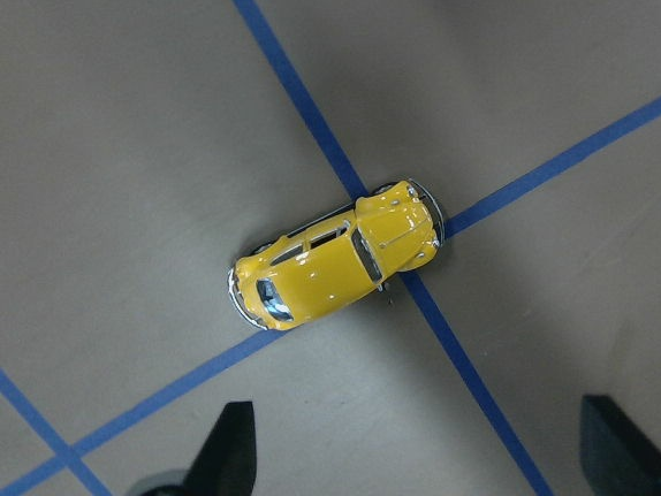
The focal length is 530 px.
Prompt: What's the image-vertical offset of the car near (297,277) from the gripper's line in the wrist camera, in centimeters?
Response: up by 1.5

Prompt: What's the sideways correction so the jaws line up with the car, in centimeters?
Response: left by 5.2

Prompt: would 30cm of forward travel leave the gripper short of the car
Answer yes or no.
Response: no

